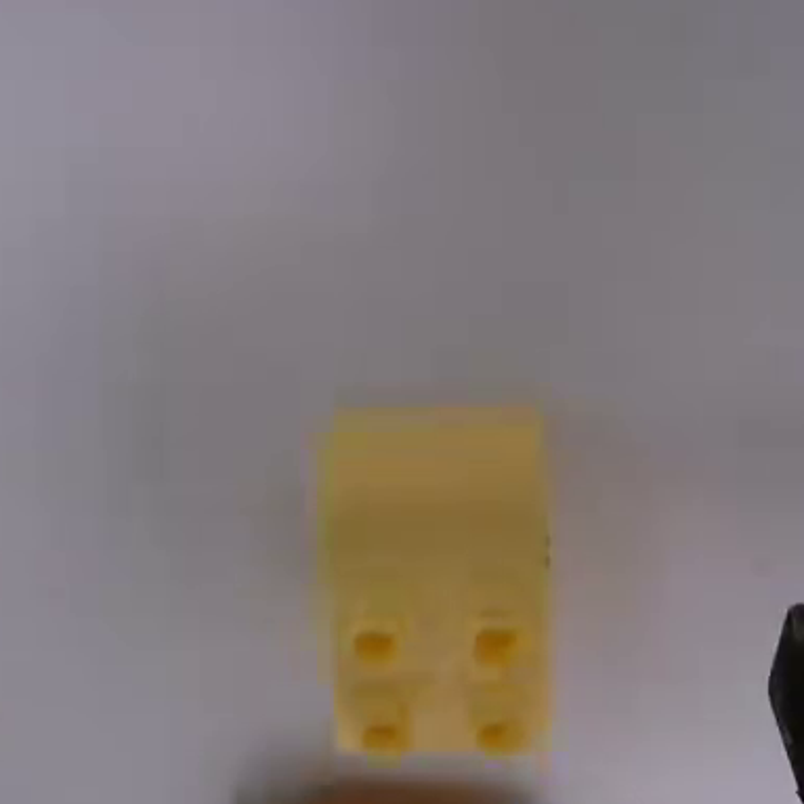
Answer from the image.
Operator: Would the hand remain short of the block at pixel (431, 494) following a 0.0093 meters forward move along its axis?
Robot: Yes.
